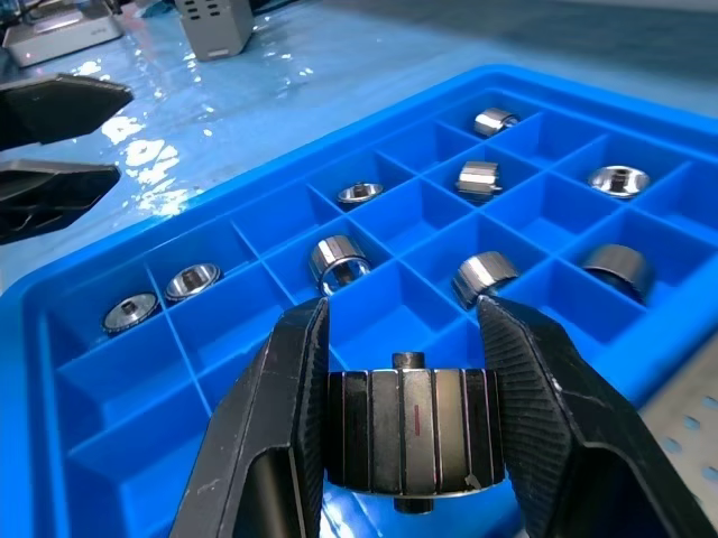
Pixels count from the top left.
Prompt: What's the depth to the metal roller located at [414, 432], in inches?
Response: 3.0

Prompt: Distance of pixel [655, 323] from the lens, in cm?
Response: 15.2

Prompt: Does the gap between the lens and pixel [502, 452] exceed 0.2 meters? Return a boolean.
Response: false

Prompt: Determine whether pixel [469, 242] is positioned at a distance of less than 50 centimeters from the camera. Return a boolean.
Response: true

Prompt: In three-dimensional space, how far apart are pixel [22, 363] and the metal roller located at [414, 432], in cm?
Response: 19.8

